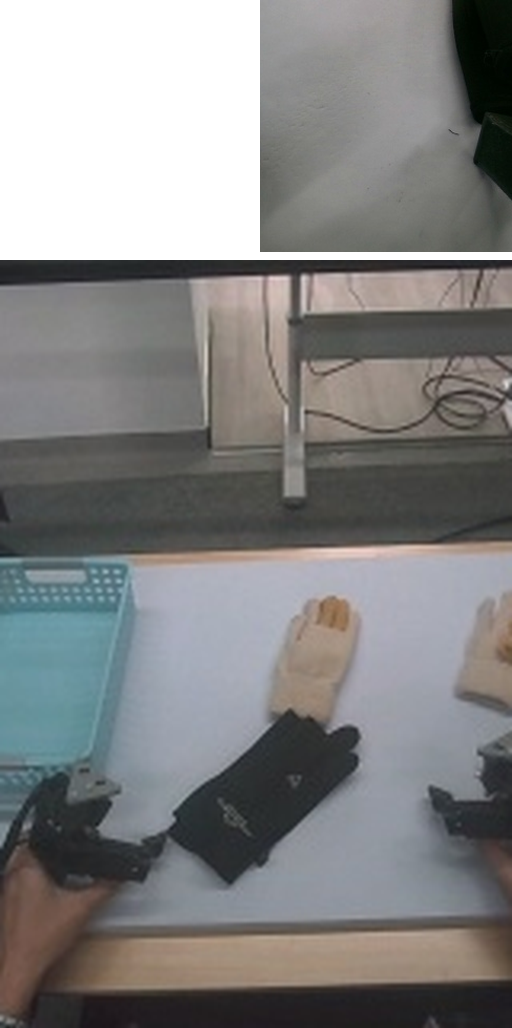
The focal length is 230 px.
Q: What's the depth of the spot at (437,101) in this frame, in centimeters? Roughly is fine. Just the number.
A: 11
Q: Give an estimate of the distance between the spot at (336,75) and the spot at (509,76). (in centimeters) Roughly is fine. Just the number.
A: 7
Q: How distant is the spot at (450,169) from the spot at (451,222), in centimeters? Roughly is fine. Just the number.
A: 2
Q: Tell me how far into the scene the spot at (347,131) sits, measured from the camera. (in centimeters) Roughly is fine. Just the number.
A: 10
